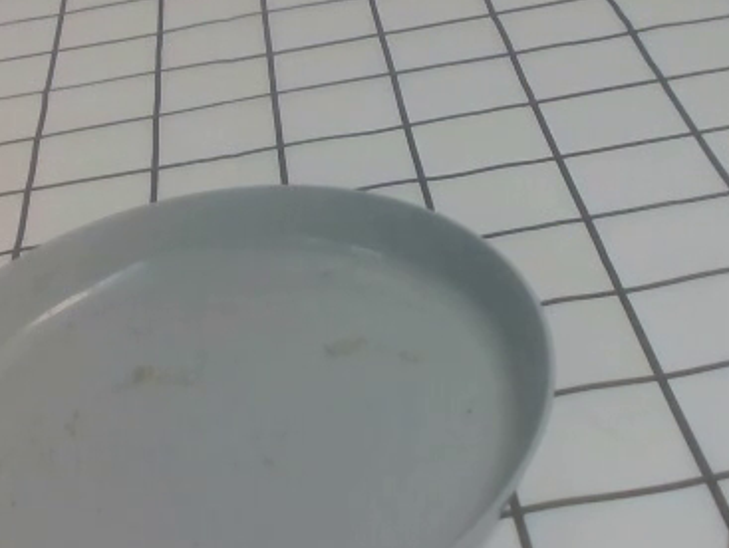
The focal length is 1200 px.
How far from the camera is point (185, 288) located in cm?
39.3

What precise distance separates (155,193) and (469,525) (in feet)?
0.692

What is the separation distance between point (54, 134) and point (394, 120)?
0.458 ft

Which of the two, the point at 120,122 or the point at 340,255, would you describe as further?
the point at 120,122

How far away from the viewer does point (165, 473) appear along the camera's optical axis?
32.6cm

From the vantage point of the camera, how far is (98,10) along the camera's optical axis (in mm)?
587

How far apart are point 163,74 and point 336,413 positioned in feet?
0.780

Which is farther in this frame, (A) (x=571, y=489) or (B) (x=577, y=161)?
(B) (x=577, y=161)

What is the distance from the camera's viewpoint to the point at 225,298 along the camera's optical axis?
1.265 ft

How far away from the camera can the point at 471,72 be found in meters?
0.485

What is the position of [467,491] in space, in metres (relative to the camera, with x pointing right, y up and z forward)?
(0.026, -0.056, 0.304)

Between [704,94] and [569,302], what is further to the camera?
[704,94]

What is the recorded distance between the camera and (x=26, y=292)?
387 millimetres

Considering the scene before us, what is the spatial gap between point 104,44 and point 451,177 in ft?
0.681

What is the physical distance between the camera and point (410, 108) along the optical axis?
0.471 meters

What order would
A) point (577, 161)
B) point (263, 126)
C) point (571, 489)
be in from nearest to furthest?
1. point (571, 489)
2. point (577, 161)
3. point (263, 126)

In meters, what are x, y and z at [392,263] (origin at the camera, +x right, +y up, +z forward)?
(0.009, 0.003, 0.384)

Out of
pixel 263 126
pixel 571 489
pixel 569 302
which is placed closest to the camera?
pixel 571 489

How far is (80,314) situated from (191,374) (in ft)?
0.174

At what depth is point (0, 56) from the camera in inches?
22.13

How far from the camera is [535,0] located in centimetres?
52.8

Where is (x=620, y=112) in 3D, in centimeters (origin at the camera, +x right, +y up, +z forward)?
(9.3, 5.8, 44.6)

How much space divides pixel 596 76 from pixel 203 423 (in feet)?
0.719
